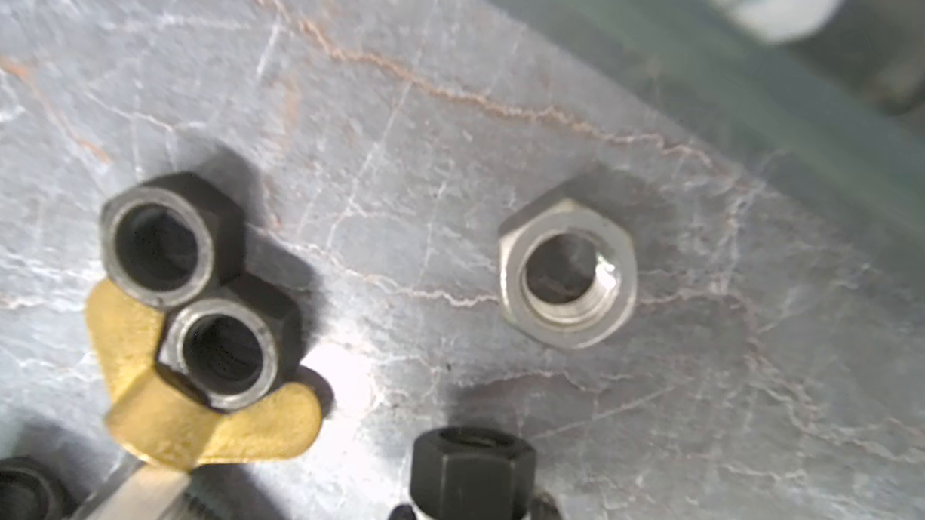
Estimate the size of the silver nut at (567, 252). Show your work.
Actual span ≈ 2.5 cm
Endpoints: (567, 195), (567, 349)
Span in the image = 349 - 195 = 154 px
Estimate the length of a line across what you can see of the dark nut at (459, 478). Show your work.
Actual span ≈ 2.2 cm
Endpoints: (410, 474), (534, 485)
Span in the image = √((534 - 410)² + (485 - 474)²) = 124 px
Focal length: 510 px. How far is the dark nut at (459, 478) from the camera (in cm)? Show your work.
Distance = focal length · actual span / span in the image = 510 · 2.2 / 124 = 9.0 cm
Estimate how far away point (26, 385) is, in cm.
10.9
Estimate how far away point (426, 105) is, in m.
0.094
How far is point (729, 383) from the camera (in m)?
0.103
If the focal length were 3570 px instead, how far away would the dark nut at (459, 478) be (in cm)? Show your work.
Distance = focal length · actual span / span in the image = 3570 · 2.2 / 124 = 63.3 cm
